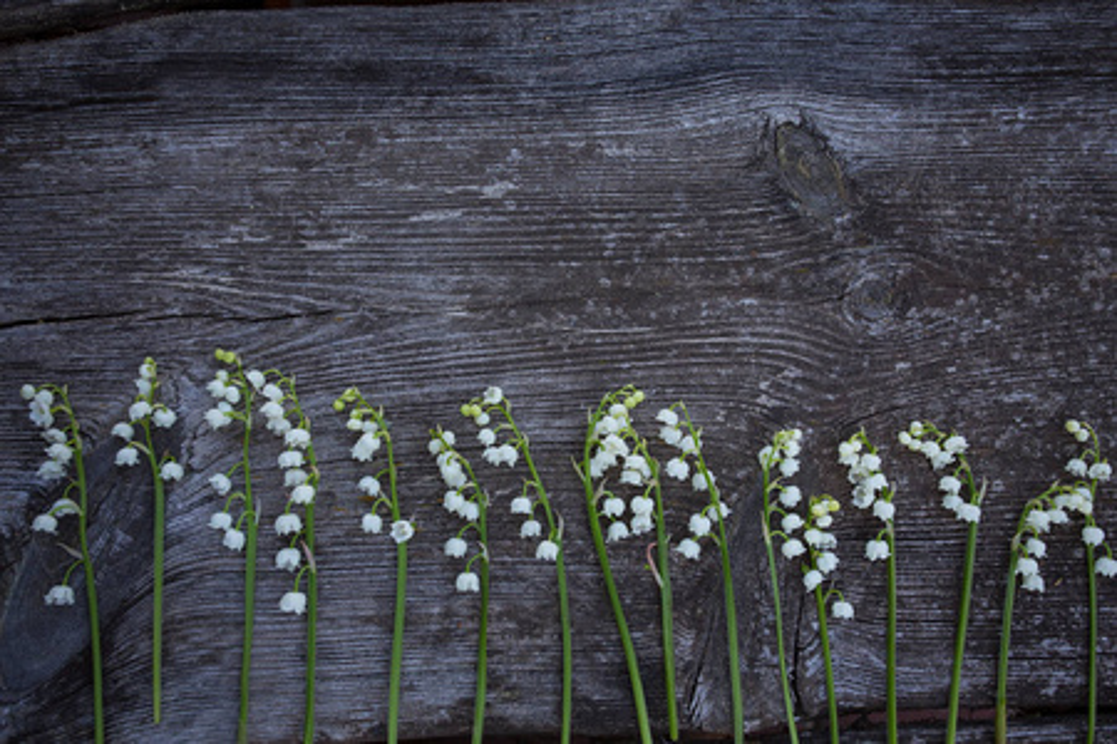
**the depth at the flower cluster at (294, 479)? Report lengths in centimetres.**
Approximately 32.2 centimeters

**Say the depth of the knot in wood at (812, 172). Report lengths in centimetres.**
Approximately 34.8 centimeters

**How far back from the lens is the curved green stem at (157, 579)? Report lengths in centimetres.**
Approximately 31.3 centimeters

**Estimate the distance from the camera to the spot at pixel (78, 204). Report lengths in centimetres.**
Approximately 33.8 centimeters

